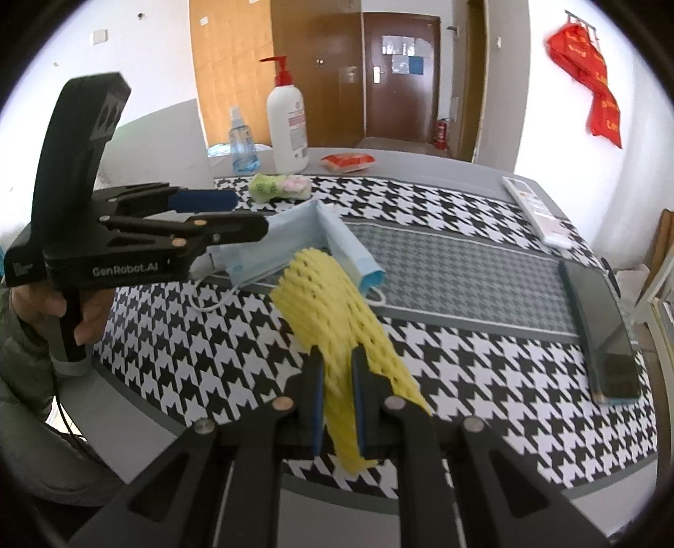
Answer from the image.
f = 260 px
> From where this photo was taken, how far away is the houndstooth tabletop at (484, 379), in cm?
13.7 centimeters, roughly.
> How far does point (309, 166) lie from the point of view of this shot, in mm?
398 millimeters.
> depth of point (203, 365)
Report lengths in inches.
6.1 inches, roughly.
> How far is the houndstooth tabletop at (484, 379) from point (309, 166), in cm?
I get 39.4 centimeters.
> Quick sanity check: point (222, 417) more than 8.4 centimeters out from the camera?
yes
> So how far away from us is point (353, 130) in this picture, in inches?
It's roughly 106.0 inches from the lens.
